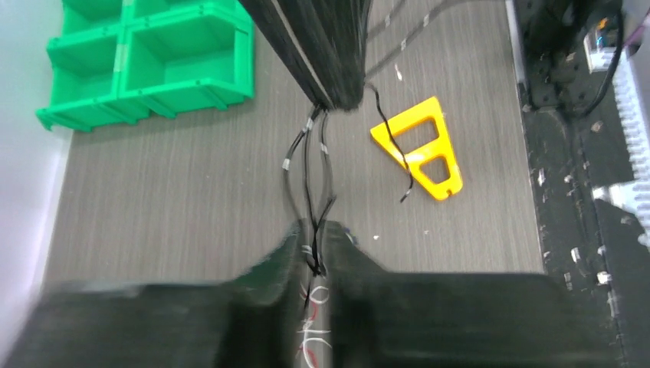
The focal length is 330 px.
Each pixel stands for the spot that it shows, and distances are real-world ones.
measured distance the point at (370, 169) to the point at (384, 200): 0.046 m
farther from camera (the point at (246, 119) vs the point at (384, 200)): the point at (246, 119)
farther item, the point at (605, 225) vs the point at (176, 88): the point at (176, 88)
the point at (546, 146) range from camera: 0.408 m
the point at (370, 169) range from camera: 0.446 m
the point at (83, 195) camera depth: 0.532 m
